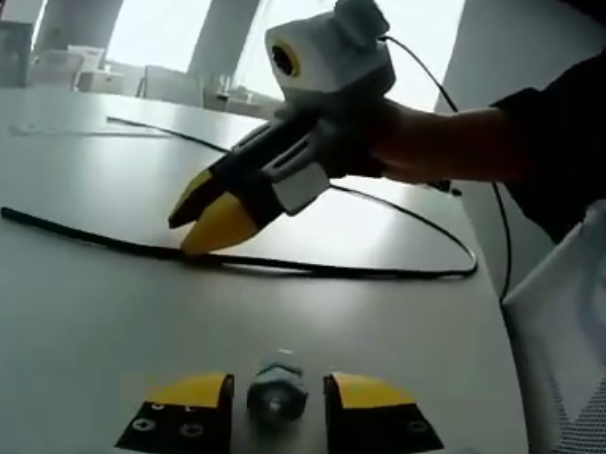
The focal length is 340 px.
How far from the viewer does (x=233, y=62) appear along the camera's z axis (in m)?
2.835

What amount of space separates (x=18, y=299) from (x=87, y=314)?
37 mm

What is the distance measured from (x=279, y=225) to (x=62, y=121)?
16.53 inches

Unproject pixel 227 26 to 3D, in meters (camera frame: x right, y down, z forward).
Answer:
(-0.713, -1.975, 2.802)

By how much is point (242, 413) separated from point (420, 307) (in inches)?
7.50

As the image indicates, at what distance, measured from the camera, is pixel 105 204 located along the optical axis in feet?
0.756

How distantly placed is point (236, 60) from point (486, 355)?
317.4 cm

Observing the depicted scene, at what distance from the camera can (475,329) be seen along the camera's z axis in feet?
0.845

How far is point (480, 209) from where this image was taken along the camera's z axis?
211.9 centimetres

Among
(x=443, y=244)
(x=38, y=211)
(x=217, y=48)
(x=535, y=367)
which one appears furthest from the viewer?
(x=217, y=48)

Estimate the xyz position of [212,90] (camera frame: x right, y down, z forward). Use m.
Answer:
(-0.801, -1.234, 2.776)

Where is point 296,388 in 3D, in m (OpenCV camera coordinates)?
(-0.002, 0.057, 0.109)

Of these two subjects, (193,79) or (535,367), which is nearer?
(535,367)

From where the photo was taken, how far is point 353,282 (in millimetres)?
266

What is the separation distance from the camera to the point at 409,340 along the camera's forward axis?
0.688ft

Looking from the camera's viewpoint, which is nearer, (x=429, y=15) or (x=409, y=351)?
(x=409, y=351)

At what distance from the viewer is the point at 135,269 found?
0.573 feet

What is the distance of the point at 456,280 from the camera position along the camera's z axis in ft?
1.199

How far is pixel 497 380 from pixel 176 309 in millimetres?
217

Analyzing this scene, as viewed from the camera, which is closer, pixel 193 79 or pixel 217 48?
pixel 193 79

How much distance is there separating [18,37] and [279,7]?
255.0 cm

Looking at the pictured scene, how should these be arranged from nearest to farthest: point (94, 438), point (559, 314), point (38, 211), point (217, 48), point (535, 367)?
point (94, 438) < point (38, 211) < point (535, 367) < point (559, 314) < point (217, 48)

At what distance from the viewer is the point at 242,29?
8.991 feet
